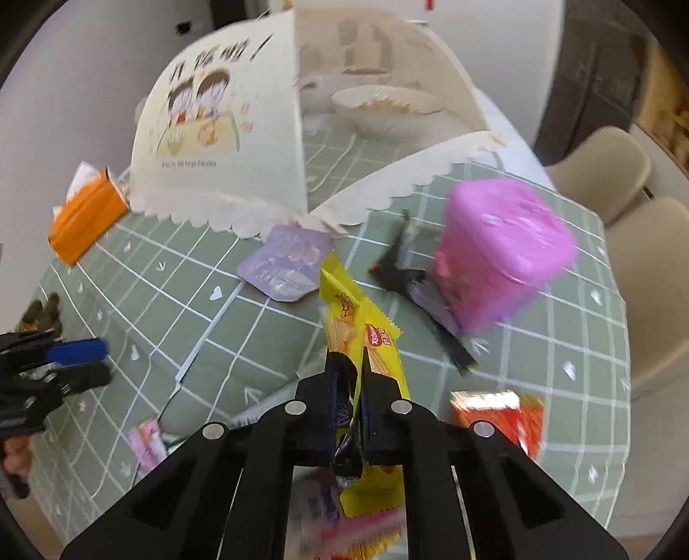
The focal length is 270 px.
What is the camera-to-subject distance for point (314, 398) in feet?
0.280

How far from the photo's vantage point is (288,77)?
0.638 ft

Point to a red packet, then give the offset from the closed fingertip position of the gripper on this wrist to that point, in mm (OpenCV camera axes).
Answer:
(495, 414), offset (93, 41, 3)

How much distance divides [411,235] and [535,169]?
31.1cm

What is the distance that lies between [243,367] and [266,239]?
0.126 metres

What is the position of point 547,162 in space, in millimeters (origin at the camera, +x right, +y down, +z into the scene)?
(1258, -786, 1141)

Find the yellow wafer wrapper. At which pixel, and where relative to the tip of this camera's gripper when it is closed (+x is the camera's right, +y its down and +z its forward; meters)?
(358, 336), offset (0.005, -0.015, -0.008)

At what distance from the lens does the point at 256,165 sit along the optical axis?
0.799ft

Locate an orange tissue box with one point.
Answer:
(86, 224)

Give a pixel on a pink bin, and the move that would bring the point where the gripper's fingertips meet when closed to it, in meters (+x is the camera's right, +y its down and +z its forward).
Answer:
(504, 254), offset (0.083, -0.055, -0.009)

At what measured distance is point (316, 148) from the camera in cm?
33.6

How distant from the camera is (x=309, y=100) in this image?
38.7 cm

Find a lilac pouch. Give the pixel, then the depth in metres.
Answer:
[287,263], 0.236 metres

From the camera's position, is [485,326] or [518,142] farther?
[518,142]

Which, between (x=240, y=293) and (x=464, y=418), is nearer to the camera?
(x=464, y=418)

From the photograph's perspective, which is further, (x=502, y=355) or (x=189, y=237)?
(x=189, y=237)

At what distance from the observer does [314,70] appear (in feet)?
1.444

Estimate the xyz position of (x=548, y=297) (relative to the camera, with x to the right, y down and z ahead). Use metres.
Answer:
(0.198, 0.007, 0.203)

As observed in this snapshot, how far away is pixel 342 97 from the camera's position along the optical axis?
0.337m

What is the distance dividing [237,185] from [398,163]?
190 millimetres

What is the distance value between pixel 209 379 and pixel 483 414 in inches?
7.76

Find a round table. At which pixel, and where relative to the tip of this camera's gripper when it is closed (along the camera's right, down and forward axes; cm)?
(267, 345), offset (-6.0, 0.6, 6.6)

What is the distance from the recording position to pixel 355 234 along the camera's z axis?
25.1 centimetres
